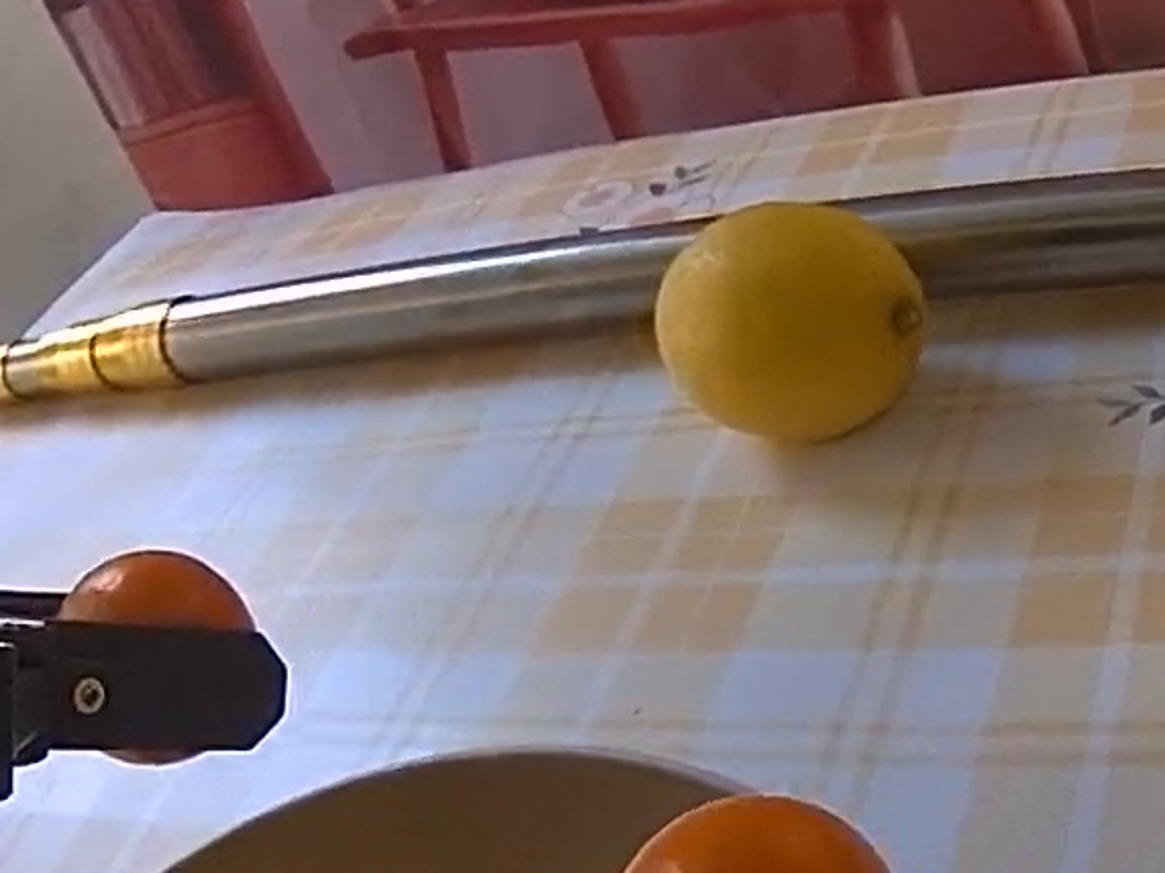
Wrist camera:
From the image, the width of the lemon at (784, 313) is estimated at 60 millimeters.
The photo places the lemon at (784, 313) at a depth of 324 millimeters.
